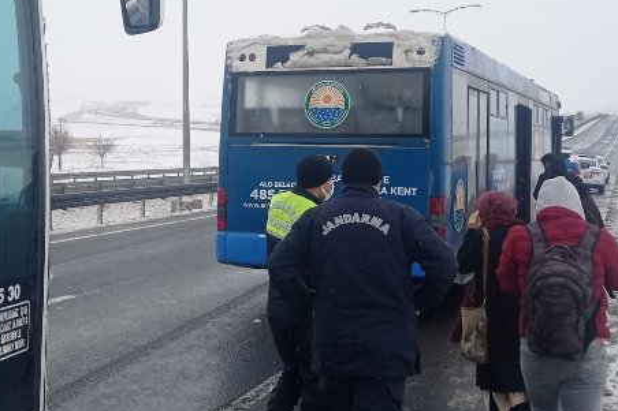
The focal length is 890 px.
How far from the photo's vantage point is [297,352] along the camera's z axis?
213 inches

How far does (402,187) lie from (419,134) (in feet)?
2.02

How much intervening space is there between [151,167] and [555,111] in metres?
40.9

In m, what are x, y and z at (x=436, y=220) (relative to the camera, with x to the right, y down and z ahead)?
(1.35, 0.16, 9.59)

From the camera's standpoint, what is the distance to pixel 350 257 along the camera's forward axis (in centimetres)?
450

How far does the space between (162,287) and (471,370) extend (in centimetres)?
515

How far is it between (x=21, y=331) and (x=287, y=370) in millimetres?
2789

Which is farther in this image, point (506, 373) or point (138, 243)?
point (138, 243)

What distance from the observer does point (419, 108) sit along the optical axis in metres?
9.73

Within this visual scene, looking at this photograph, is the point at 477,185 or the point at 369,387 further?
the point at 477,185

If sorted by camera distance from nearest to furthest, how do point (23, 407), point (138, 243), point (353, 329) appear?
point (23, 407), point (353, 329), point (138, 243)

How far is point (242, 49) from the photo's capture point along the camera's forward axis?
10436 millimetres

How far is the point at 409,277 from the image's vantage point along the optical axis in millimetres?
4580

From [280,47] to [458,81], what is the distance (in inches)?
81.4

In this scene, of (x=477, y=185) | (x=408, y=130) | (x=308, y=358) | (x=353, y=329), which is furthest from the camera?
(x=477, y=185)

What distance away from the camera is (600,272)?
15.0 ft

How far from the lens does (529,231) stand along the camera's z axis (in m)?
4.74

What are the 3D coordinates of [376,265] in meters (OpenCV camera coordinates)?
(0.33, 0.30, 4.47)

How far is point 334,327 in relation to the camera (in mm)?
4545

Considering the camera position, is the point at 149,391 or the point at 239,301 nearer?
the point at 149,391

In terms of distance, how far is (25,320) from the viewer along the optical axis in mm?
3000

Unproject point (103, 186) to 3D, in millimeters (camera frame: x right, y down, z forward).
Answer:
(-6022, -556, 25674)

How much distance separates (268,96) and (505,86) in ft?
15.8
